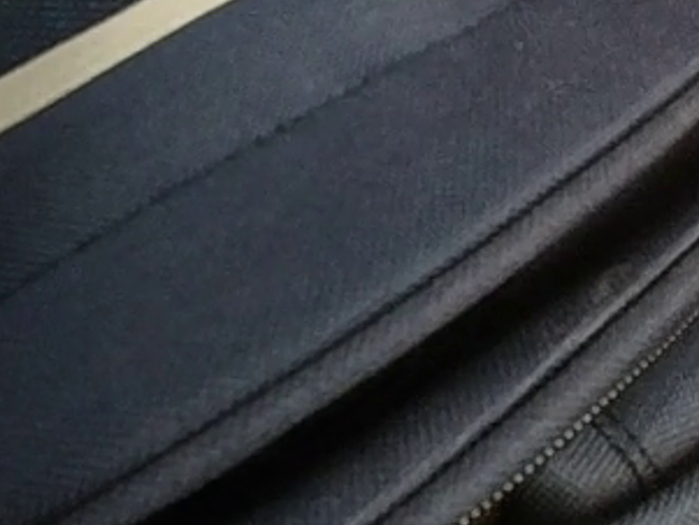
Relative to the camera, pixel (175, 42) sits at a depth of 8.7 centimetres.
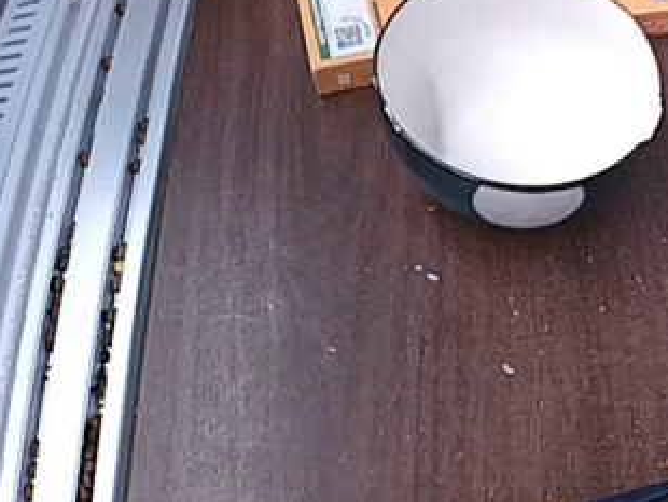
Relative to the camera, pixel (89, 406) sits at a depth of 30.3 centimetres.
